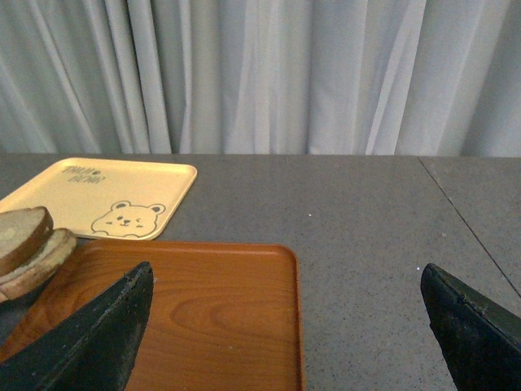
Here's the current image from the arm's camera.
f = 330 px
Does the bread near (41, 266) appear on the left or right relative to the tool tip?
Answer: left
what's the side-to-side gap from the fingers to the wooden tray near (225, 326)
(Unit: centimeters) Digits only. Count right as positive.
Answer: -4.7
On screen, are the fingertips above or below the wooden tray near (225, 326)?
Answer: above
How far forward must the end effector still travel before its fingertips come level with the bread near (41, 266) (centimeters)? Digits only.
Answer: 17.9
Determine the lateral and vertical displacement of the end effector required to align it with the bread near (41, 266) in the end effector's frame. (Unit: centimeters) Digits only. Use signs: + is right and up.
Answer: [-23.8, -15.9]
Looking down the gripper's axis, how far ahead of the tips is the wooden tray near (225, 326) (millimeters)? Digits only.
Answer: 158
